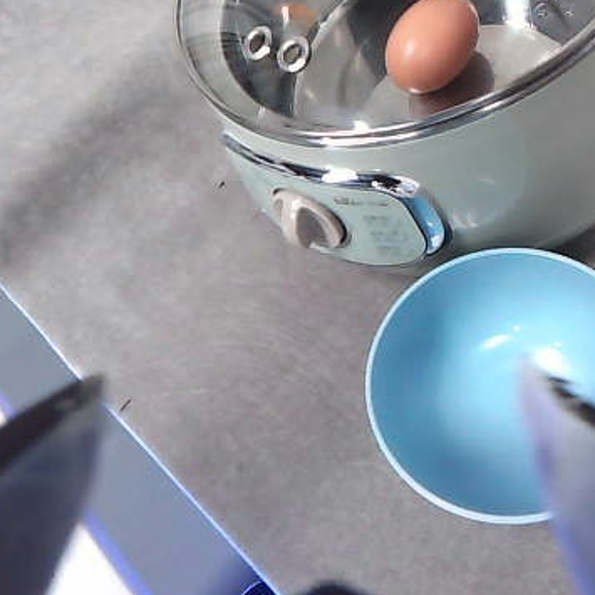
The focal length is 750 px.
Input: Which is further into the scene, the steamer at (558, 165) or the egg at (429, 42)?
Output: The egg.
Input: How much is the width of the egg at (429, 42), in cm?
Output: 5.5 centimeters.
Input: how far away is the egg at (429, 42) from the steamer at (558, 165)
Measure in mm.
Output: 106 millimeters.
